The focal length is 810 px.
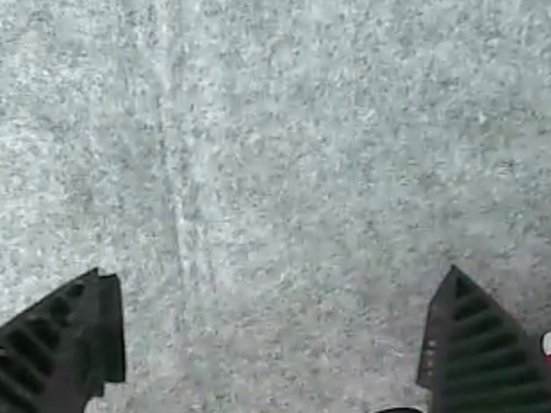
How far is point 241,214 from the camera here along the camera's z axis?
230 mm

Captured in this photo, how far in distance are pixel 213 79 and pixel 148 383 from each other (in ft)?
0.33

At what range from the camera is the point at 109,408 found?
0.26m

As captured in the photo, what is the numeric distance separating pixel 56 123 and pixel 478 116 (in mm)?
113

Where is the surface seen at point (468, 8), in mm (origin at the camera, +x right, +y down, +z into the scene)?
(48, -50, 209)

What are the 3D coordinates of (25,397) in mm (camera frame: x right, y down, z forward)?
(-32, 24, 101)

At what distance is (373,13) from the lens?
0.21m

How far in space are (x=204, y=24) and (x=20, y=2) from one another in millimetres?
47

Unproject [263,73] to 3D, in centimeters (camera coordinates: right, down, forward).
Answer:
(-0.3, -3.5, 21.2)

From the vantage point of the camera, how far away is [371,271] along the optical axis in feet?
0.79

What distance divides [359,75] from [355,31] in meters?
0.01

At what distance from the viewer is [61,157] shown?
21.7 cm

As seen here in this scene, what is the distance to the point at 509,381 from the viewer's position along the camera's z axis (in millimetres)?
105

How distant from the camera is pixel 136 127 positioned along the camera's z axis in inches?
8.48

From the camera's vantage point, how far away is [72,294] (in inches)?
4.87

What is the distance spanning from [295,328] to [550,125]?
92mm

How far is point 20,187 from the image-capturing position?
22.0 cm

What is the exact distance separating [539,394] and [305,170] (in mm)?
130
